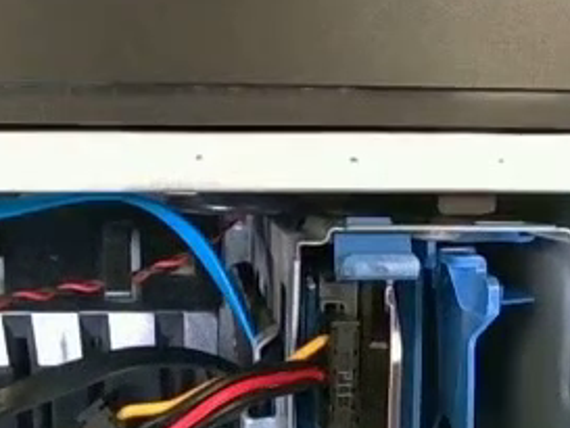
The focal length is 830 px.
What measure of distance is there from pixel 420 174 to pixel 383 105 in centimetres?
1.5

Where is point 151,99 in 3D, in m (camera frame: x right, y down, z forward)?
(-0.024, -0.020, 0.150)

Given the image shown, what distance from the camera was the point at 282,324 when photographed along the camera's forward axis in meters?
0.204

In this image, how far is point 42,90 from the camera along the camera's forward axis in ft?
0.484

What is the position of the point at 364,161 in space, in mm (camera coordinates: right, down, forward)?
(15, -9, 155)

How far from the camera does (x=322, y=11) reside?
0.152 meters

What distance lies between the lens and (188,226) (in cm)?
20.3

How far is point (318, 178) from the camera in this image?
0.154 metres

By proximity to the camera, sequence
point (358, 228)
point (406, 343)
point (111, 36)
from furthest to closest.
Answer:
1. point (406, 343)
2. point (358, 228)
3. point (111, 36)

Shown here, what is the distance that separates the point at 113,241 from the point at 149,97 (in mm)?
72

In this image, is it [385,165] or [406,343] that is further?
[406,343]

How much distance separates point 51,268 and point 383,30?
4.33 inches

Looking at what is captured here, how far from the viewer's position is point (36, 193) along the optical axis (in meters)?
0.150

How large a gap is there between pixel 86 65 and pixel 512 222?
92 millimetres

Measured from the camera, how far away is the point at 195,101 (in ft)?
0.495

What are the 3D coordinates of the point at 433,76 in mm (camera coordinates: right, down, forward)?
(27, -25, 154)

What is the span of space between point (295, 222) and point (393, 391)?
0.044m

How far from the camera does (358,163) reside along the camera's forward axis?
0.155m

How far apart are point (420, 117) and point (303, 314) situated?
0.045 meters

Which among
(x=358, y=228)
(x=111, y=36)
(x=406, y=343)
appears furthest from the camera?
(x=406, y=343)

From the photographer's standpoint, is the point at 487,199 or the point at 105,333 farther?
the point at 105,333

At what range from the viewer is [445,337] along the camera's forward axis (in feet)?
0.701

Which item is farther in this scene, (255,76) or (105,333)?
(105,333)
